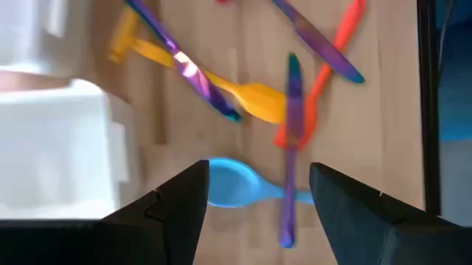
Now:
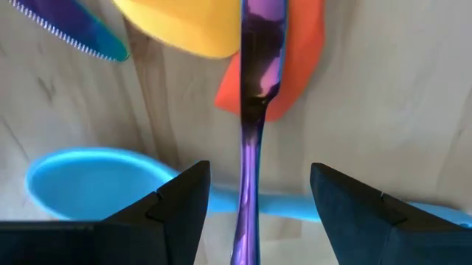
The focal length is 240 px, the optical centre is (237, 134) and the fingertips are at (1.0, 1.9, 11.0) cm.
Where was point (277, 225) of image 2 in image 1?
[303, 214]
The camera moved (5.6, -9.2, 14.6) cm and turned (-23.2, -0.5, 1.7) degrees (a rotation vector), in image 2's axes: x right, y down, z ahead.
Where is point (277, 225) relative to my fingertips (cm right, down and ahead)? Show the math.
Same point in image 1: (303, 214)
Lens distortion: small
Without the rotation = (303, 214) rotated by (23.2, 0.5, -1.7) degrees = (303, 112)
Parallax in y = 112 - 225 = -113 px
Pixels from centre = 112 - 134 = -22 px
Depth = (focal length * move down - pixels from centre * move ahead) / parallax = (240 * (-9.2) - (-22) * 14.6) / (-113) = (-2208 - (-321.2)) / (-113) = -1886.8 / (-113) = 16.7 cm
Right of the camera = (x - centre x) * depth / focal length = (277 - 237) * 16.7 / 240 = 2.8 cm
Down from the camera = (y - centre y) * depth / focal length = (225 - 134) * 16.7 / 240 = 6.3 cm
Offset = (right, down, depth) - fingertips = (2.8, 6.3, 16.7) - (1.0, 1.9, 11.0) = (1.8, 4.4, 5.7) cm
Between the fingers? no
